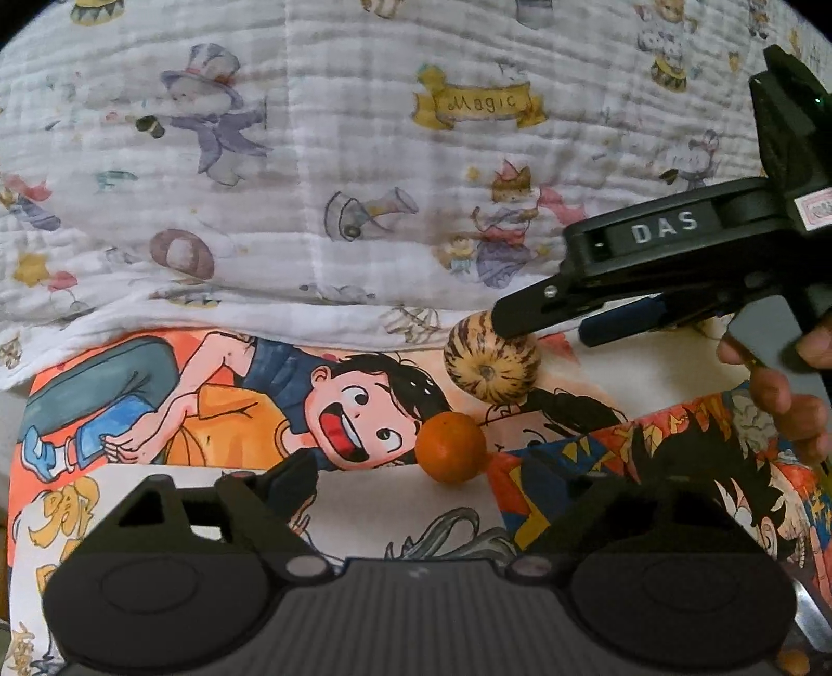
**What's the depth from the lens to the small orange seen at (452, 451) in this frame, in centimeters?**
The small orange seen at (452, 451) sits about 16.8 centimeters away.

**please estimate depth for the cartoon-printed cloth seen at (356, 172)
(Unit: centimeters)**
Close to 16.6 centimeters.

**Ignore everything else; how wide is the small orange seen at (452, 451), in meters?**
0.033 meters, roughly.

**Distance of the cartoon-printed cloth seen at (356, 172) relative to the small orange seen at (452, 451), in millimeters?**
137 millimeters or so.

